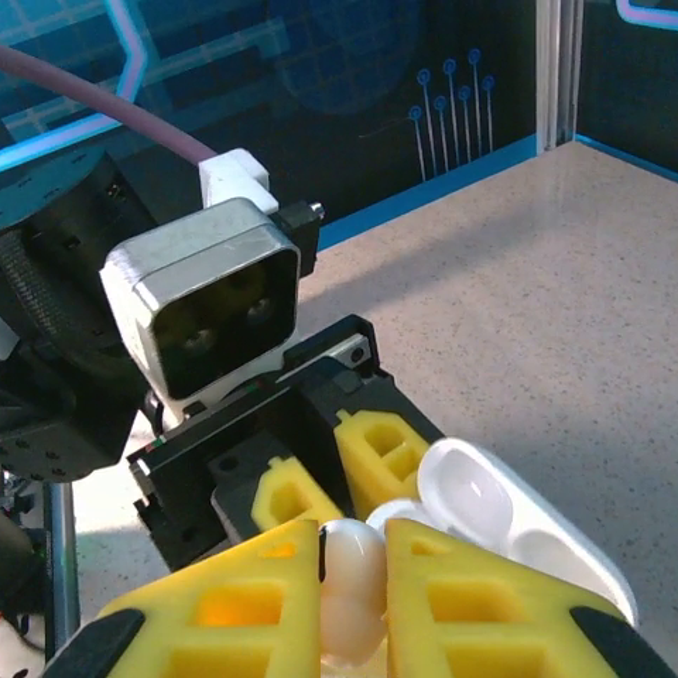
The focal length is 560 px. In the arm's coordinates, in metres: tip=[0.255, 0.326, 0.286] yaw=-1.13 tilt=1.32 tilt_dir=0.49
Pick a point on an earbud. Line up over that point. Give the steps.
Earbud: pixel (353, 558)
Going straight down, the gripper lands at: (357, 561)
Error right in the image ≈ -0.001 m
Error up in the image ≈ 0.002 m
Image right, in the arm's axes = (cos(yaw), sin(yaw)) = (cos(-1.13), sin(-1.13)) = (0.427, -0.904)
Image up, in the arm's axes = (-sin(yaw), cos(yaw)) = (0.904, 0.427)
Move = error right * image right + error up * image up = -0.001 * (0.427, -0.904) + 0.002 * (0.904, 0.427) = (0.001, 0.002) m
New position = tip + move = (0.255, 0.326) + (0.001, 0.002) = (0.256, 0.328) m
Length of the move = sqrt(0.001^2 + 0.002^2) = 0.002 m
Lined up before moving (within 0.02 m)? 0.002 < 0.02, so yes
